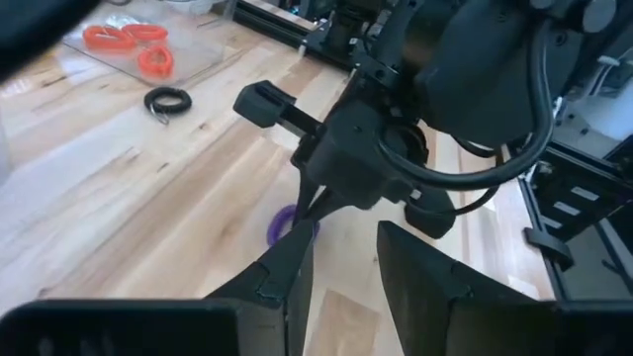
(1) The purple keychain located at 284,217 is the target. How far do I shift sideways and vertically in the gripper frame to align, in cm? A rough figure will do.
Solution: Go 4 cm to the left and 8 cm down.
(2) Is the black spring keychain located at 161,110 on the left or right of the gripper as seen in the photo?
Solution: Left, that's it.
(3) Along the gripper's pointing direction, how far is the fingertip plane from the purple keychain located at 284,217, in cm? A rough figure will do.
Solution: 18 cm more.
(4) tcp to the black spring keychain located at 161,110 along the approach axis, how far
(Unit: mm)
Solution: Estimated 265 mm.
